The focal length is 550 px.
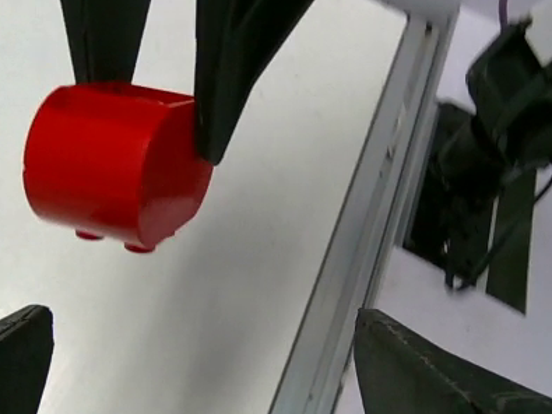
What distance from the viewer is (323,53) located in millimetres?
585

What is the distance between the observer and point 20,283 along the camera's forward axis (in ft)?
1.13

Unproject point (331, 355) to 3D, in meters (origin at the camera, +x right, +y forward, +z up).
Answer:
(0.040, 0.392, -0.107)

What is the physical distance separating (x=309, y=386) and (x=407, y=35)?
0.45 meters

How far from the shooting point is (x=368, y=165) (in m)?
0.51

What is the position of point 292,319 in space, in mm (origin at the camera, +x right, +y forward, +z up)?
(12, 397, -82)

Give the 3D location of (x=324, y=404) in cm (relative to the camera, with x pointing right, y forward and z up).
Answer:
(3.3, 36.8, -13.5)

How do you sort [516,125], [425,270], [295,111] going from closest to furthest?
[516,125] < [425,270] < [295,111]

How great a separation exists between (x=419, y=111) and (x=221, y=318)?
0.32 m

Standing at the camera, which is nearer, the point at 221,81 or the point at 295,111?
the point at 221,81

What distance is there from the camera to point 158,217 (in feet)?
0.47

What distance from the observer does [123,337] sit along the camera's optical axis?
13.65 inches

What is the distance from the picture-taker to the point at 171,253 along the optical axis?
394mm

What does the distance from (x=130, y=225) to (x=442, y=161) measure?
0.42m

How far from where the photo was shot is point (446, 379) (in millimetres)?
94

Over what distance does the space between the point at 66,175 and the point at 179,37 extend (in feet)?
1.40

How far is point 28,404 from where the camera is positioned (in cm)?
12.4

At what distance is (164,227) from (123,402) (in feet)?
0.72

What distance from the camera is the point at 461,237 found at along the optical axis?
1.596 ft

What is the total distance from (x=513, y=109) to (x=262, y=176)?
191 millimetres

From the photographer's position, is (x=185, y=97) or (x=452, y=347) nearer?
(x=185, y=97)

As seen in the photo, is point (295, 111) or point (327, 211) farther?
point (295, 111)

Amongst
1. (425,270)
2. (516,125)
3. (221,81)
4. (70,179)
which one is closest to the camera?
(70,179)
